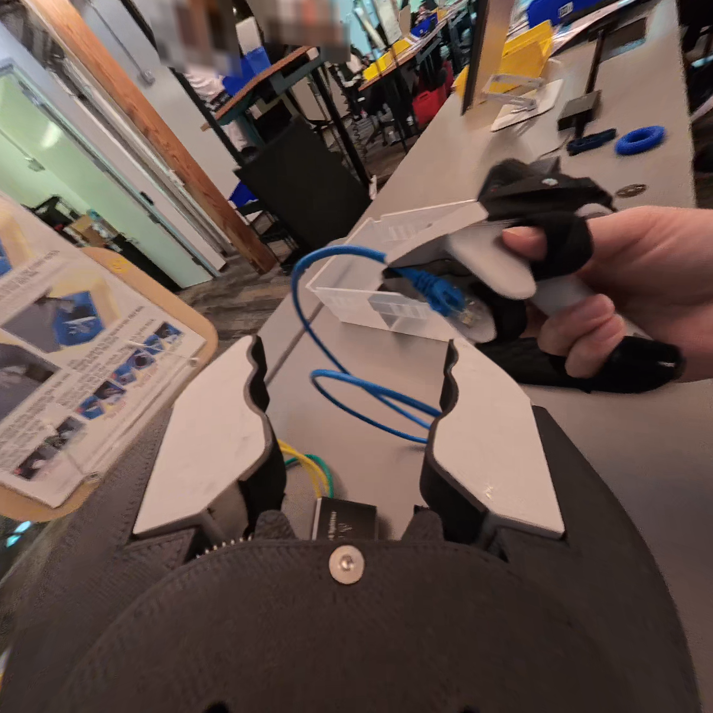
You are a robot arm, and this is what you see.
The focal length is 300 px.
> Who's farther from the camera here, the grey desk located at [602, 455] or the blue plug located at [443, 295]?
The grey desk, it's more distant.
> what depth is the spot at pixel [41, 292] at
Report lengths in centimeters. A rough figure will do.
Depth: 40 cm.
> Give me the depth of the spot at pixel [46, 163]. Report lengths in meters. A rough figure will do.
Roughly 3.52 m.
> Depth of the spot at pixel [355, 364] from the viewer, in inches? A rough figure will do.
Estimated at 20 in.
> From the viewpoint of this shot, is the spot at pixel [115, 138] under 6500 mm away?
Yes
